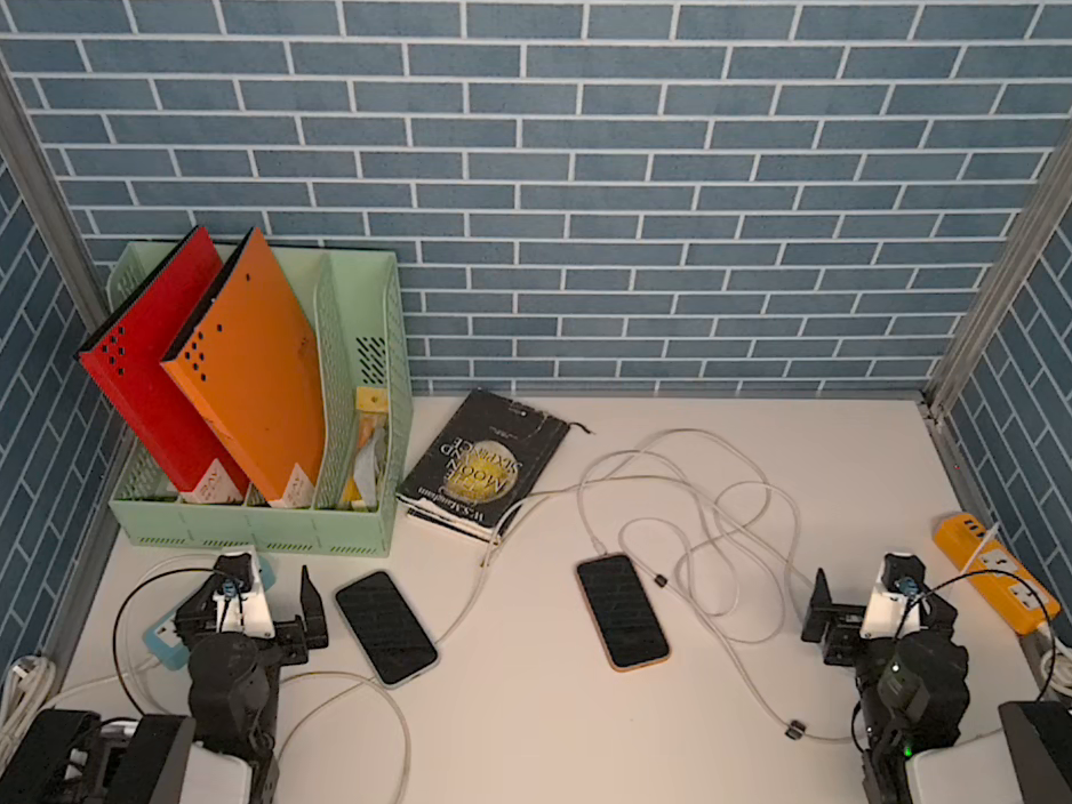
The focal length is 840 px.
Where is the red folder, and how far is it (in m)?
(121, 360), 0.876 m
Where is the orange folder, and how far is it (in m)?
(260, 334), 0.984 m
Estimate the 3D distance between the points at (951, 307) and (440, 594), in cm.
80.0
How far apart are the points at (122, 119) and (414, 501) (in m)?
0.554
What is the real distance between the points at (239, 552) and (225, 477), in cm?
28.9
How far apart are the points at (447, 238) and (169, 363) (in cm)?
39.2
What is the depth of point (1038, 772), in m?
0.503
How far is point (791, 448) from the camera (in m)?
1.187
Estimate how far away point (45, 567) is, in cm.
103.8
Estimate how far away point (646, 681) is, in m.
0.958
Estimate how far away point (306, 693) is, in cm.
92.9
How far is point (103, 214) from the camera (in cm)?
104.1
